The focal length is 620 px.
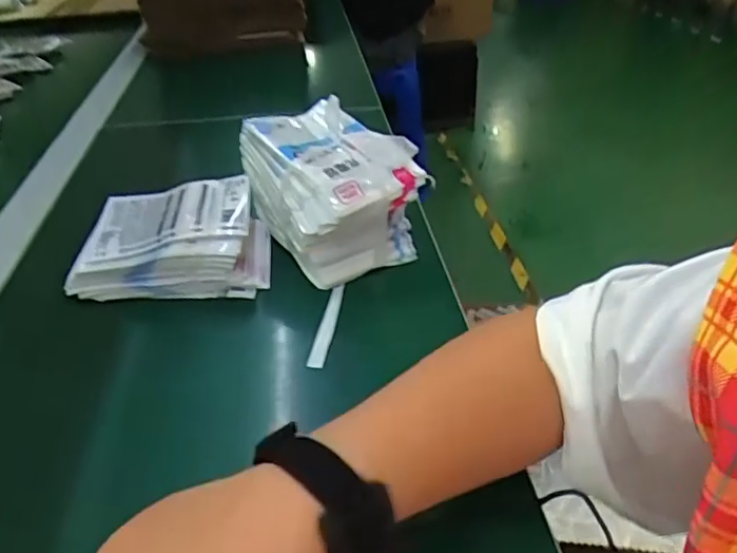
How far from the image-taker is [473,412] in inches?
12.27

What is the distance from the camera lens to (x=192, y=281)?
20.64 inches

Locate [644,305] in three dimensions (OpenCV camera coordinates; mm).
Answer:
(131, 14, 301)

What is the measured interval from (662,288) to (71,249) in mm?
1004

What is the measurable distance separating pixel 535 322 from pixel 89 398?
39.6 cm

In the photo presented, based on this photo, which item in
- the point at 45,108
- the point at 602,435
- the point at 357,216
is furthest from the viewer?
the point at 45,108

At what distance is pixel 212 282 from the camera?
0.526 meters

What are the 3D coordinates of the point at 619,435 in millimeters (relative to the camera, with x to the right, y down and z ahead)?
(124, 78, 312)

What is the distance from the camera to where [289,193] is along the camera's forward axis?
523mm

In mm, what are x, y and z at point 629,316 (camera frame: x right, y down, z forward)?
(125, 19, 302)

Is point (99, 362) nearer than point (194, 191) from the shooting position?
Yes

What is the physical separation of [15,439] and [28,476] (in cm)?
3.7

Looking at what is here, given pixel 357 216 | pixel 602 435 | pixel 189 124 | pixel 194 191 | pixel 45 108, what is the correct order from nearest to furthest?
pixel 602 435 → pixel 357 216 → pixel 194 191 → pixel 189 124 → pixel 45 108

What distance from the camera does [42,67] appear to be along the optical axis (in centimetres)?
108.5

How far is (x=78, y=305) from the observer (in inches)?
20.44

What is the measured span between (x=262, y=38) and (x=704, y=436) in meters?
0.995

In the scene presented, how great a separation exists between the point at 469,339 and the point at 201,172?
2.371ft

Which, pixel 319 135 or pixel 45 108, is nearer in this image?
pixel 319 135

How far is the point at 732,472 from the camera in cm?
23.7

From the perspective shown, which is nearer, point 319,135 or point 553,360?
point 553,360

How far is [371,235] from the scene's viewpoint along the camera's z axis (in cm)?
56.0

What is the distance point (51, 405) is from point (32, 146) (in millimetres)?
791

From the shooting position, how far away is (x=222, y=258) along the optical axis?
0.517 metres
